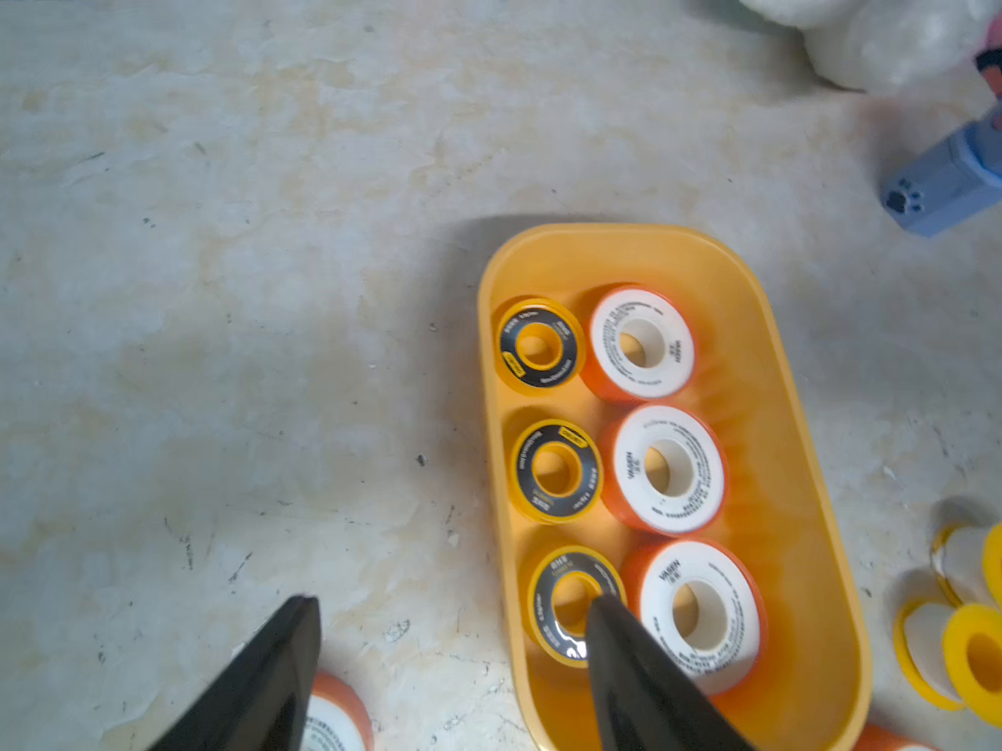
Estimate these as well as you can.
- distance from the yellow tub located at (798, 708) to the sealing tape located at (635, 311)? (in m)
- 0.195 m
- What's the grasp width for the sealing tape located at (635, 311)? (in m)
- 0.067 m
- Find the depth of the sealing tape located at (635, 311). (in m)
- 0.259 m
